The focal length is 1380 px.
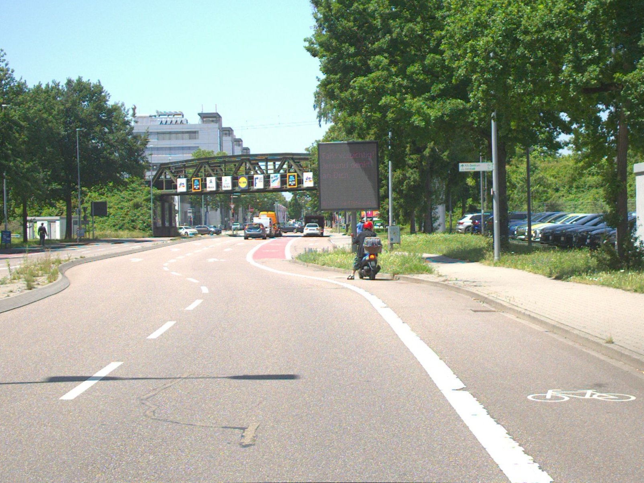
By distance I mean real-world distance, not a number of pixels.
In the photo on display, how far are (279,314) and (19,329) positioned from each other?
464 cm

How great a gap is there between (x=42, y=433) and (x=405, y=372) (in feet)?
15.8

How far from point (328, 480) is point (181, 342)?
30.9 feet

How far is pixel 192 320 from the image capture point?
2135cm

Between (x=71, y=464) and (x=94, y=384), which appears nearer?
(x=71, y=464)

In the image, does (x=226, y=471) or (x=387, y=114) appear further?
(x=387, y=114)

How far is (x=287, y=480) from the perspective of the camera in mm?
8157

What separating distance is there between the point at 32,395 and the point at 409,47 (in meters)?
36.3

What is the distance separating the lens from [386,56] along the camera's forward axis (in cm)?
4892

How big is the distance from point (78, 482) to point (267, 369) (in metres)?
6.18

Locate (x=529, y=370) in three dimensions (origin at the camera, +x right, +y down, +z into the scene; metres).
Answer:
(2.11, 1.30, 14.00)

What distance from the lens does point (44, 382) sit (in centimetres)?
1309

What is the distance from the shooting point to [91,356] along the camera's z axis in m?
15.6

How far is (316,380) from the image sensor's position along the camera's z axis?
13264 mm

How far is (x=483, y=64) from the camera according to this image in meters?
29.9

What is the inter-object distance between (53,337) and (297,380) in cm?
587

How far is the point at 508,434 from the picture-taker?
984 cm

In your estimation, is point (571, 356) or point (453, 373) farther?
point (571, 356)

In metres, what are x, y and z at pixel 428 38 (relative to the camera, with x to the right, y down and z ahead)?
(3.66, -6.93, 47.40)

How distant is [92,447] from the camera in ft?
30.5

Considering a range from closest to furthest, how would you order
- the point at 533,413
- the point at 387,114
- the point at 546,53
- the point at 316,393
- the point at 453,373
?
the point at 533,413 → the point at 316,393 → the point at 453,373 → the point at 546,53 → the point at 387,114

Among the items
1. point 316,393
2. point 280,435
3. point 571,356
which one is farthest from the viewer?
point 571,356

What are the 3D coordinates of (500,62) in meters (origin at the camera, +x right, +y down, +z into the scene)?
(3.78, -3.76, 29.14)
